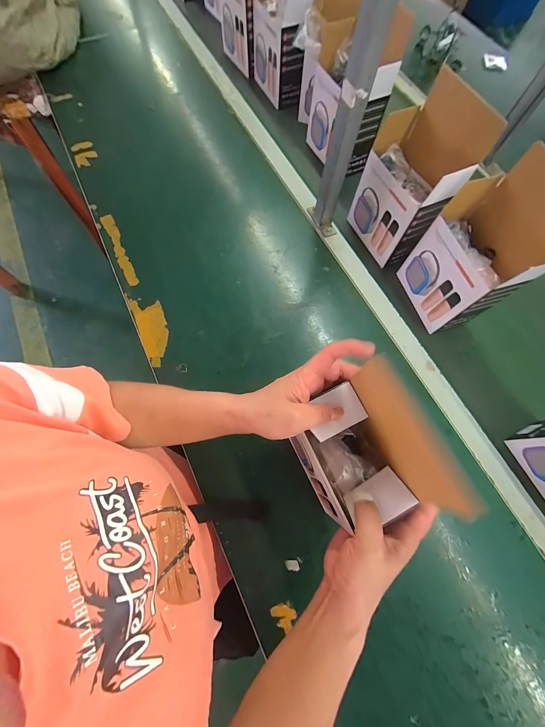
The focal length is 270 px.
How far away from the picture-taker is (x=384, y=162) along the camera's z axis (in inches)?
18.11

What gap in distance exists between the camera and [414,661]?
34.4cm

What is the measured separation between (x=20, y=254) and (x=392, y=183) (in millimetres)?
1748

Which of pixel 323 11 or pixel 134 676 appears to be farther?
pixel 323 11

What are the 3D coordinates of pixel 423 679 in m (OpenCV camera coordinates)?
(0.192, 0.400, 0.338)

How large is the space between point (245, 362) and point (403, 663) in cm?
46.0

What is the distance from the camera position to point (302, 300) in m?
0.52

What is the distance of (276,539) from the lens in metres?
0.38

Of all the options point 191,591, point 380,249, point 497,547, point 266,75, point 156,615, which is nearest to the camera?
point 156,615

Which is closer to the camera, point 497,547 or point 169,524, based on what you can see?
point 169,524

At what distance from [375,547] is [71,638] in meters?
0.23

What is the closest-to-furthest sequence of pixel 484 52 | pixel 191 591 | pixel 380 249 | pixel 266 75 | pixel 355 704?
1. pixel 191 591
2. pixel 355 704
3. pixel 380 249
4. pixel 266 75
5. pixel 484 52

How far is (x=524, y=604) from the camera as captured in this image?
37.0 centimetres

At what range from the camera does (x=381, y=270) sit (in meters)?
0.56

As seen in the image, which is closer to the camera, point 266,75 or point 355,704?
point 355,704

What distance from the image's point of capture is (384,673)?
34.1cm

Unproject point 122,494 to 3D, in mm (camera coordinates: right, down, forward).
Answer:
(-128, 112, 234)

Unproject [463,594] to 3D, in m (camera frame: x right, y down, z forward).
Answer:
(0.264, 0.318, 0.369)

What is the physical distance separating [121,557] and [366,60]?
22.85 inches

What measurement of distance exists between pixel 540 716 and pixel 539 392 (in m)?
0.51

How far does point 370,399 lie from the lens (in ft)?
1.04

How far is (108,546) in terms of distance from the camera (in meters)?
0.21

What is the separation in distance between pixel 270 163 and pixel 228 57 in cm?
42.4
